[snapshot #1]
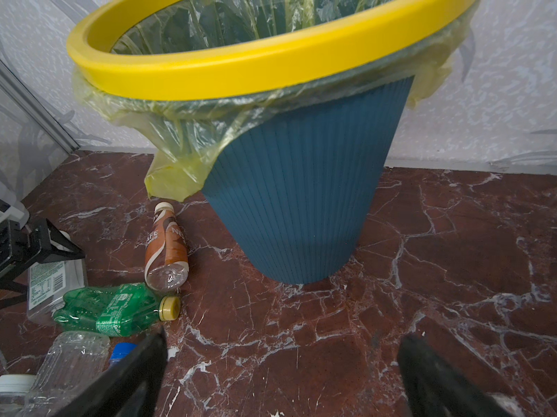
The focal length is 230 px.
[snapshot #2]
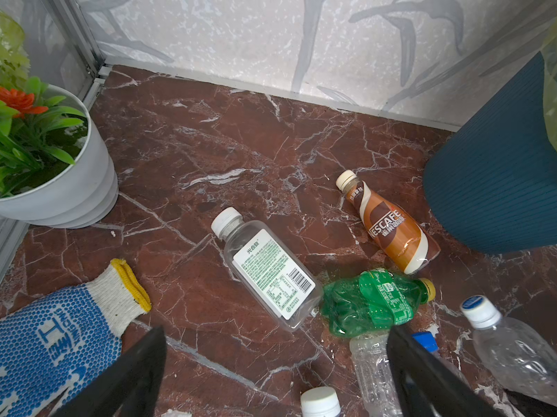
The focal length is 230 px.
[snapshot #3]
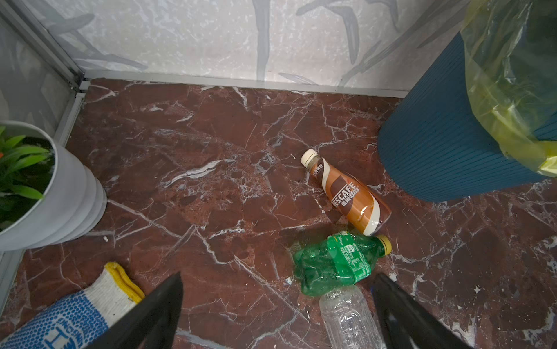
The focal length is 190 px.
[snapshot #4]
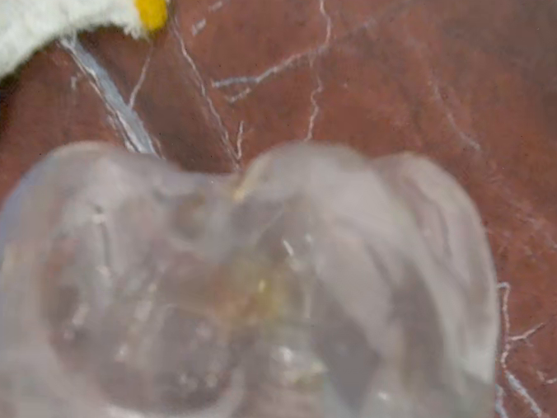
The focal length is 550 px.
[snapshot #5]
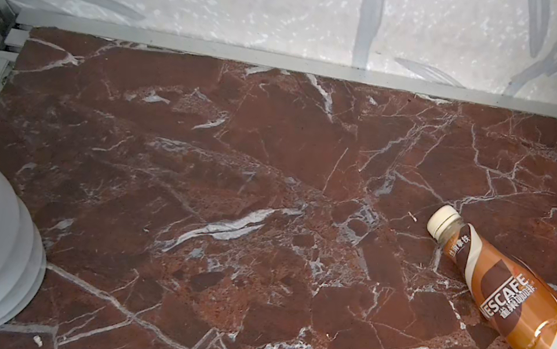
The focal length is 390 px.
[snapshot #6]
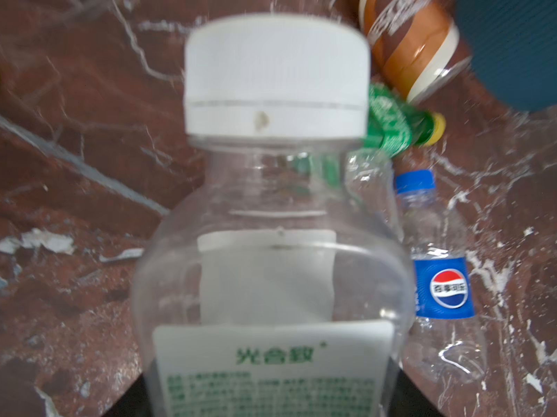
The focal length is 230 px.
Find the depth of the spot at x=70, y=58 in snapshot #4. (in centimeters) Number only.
12.7
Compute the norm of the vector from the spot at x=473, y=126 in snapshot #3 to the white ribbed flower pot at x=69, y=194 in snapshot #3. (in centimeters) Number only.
48.4
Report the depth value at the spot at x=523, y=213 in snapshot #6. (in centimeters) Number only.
29.2
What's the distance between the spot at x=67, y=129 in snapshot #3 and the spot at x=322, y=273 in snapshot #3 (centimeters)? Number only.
48.9
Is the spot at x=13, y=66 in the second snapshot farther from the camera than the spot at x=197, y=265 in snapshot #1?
No
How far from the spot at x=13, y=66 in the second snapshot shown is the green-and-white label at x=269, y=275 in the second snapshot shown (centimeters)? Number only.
29.3
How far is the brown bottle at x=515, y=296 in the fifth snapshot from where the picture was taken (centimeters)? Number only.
28.0
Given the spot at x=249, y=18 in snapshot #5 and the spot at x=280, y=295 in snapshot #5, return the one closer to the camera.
spot at x=280, y=295 in snapshot #5
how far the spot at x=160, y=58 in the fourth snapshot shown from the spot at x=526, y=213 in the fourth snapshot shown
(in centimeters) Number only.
9.3
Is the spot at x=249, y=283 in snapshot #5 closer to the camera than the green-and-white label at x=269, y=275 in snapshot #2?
No
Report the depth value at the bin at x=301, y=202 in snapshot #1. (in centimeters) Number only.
18.9
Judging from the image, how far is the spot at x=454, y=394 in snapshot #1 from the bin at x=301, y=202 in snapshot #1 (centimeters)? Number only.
13.9
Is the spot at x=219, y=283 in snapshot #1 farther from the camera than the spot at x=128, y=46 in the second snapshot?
No
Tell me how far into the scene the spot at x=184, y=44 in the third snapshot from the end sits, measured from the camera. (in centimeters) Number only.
13.1
